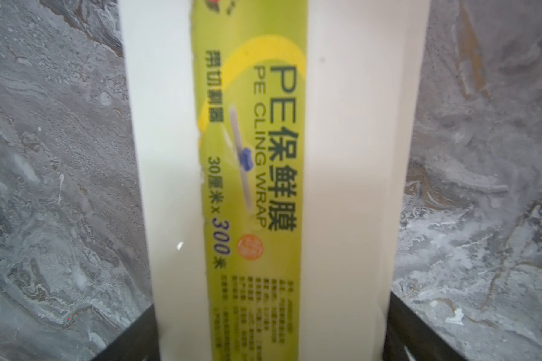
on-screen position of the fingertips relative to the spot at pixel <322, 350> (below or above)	above
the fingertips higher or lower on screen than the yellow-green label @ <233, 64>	lower
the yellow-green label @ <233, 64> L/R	left
